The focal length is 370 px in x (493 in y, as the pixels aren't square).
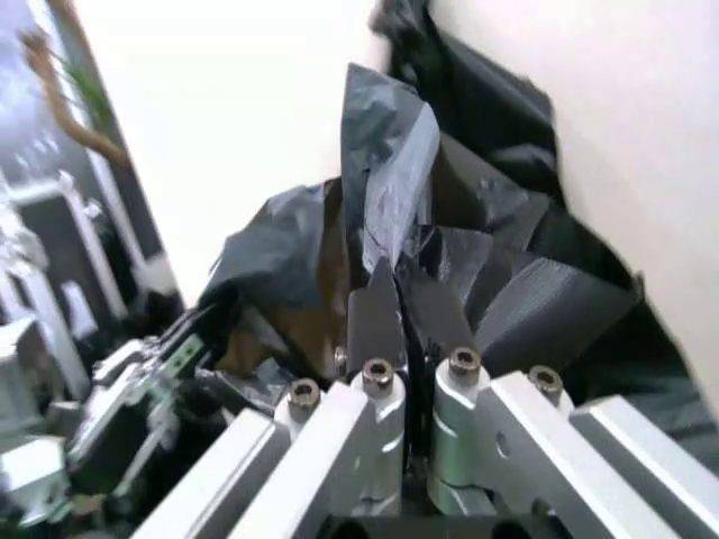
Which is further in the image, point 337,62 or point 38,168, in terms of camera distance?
point 38,168

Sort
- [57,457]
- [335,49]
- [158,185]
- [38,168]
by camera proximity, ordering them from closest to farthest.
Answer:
[57,457], [335,49], [158,185], [38,168]

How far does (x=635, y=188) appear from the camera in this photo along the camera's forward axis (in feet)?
1.217

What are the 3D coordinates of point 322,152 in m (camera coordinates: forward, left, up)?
(0.527, 0.046, 0.130)

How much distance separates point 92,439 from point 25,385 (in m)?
0.044

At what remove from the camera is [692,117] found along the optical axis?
1.101ft

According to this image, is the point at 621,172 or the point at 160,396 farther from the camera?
the point at 621,172

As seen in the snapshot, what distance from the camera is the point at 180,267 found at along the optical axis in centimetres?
75.2

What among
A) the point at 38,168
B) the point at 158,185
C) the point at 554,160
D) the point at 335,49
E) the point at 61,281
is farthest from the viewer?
the point at 38,168

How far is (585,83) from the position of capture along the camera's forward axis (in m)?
0.367

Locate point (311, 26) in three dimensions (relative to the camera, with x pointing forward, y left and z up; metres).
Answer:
(0.484, 0.057, 0.245)

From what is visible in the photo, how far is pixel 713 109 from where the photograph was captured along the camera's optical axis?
0.328m

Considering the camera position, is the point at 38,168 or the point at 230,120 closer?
the point at 230,120

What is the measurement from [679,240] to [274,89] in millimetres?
511

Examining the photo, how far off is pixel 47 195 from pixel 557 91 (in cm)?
116.1

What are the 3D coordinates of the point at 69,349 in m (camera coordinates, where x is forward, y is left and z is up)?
(0.944, 0.745, -0.152)

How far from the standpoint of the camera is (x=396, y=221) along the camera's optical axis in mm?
131

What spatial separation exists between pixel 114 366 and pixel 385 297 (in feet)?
0.738

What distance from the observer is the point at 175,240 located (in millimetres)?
736

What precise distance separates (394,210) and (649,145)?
14.34 inches

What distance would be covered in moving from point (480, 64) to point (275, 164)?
325mm

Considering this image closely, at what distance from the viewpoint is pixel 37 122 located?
1308 millimetres

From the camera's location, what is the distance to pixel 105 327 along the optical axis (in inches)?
39.90
